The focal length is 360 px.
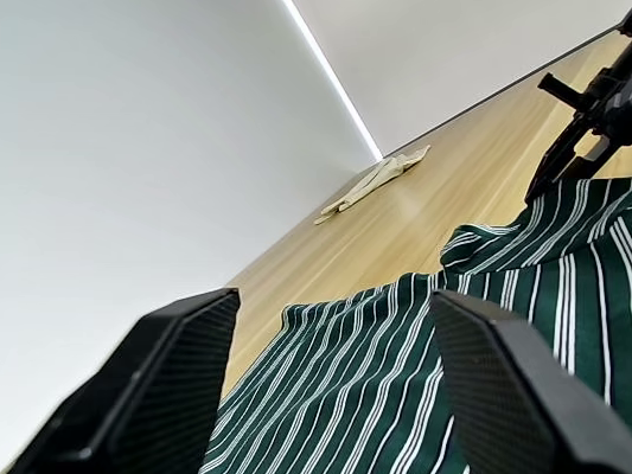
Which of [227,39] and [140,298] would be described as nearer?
[140,298]

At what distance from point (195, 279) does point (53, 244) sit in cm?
25.6

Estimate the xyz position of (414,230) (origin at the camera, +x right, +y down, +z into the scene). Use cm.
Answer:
(14.1, -0.9, 50.9)

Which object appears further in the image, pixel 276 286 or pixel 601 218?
pixel 276 286

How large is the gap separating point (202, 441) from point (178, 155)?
0.834 meters

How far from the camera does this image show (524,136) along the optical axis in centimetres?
57.3

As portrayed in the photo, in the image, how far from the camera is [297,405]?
0.985 ft

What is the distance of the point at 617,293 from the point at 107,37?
95.8cm

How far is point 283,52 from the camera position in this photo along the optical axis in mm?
1125

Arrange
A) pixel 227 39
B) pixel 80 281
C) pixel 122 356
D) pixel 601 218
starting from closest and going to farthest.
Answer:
pixel 122 356 → pixel 601 218 → pixel 80 281 → pixel 227 39

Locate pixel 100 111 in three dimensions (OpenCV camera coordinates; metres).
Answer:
(-0.429, -0.248, 0.745)

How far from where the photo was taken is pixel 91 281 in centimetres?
67.5

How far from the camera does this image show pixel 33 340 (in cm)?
60.3

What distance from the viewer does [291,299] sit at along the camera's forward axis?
568 mm

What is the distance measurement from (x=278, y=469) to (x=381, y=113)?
3.765ft

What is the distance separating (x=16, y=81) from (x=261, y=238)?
548mm

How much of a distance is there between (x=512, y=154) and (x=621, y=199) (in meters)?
0.308

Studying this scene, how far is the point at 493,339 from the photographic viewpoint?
6.7 centimetres

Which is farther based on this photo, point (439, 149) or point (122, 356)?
point (439, 149)

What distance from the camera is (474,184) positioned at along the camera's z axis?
0.532 m

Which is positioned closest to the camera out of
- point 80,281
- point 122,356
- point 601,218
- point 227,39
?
point 122,356

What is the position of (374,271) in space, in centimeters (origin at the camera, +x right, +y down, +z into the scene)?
(7.7, 4.7, 46.9)

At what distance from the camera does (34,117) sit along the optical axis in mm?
670
